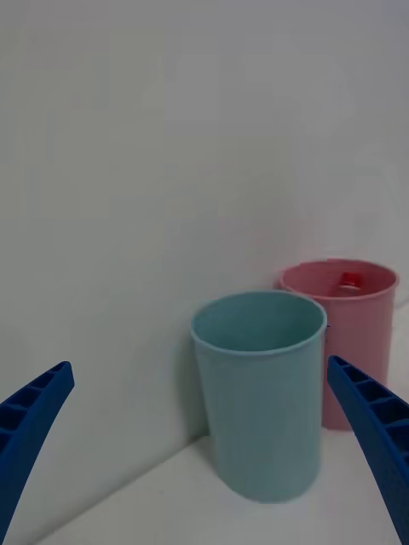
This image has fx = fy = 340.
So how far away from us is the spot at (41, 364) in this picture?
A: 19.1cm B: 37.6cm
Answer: B: 37.6cm
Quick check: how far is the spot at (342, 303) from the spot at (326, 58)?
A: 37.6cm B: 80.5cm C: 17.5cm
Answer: A: 37.6cm
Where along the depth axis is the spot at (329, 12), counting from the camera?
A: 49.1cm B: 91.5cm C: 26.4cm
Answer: A: 49.1cm
